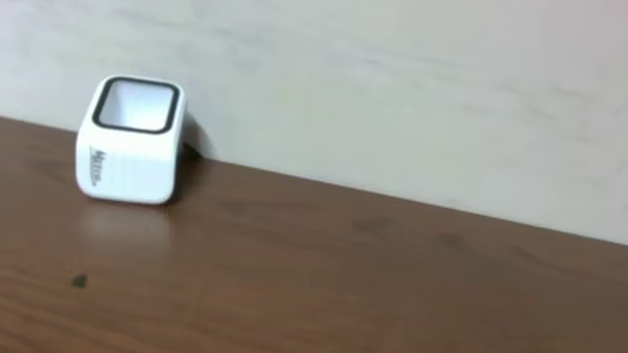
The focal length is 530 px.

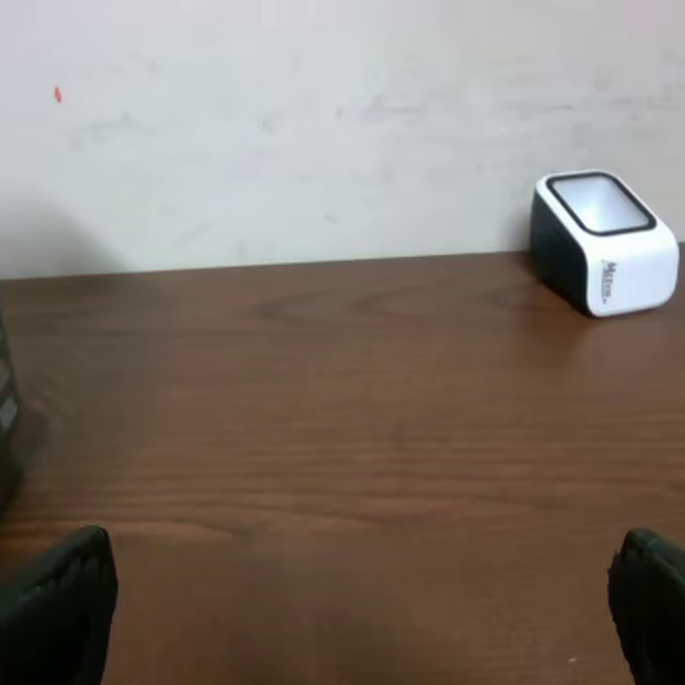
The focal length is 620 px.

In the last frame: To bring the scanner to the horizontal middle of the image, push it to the left.
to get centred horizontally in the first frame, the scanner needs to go right.
